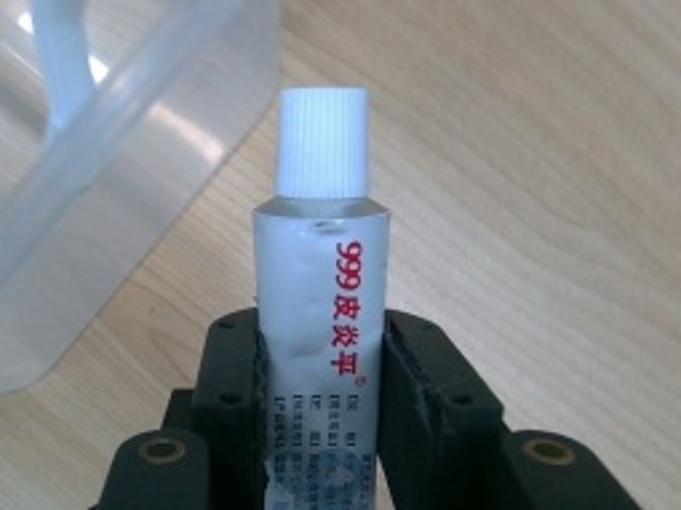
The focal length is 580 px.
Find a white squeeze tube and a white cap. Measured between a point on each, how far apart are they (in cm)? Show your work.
White squeeze tube: pixel (319, 225), depth ≈ 8.9 cm
White cap: pixel (321, 121), depth ≈ 9.1 cm
Offset in the image plane ≈ 1.7 cm
Depth offset = 9.1 − 8.9 = 0.2 cm
Distance = √(offset in the image plane² + depth offset²) = √(1.7² + 0.2²) = 1.7 cm
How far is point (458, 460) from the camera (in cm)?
7.7
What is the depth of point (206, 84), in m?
0.210
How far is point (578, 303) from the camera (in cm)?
21.1
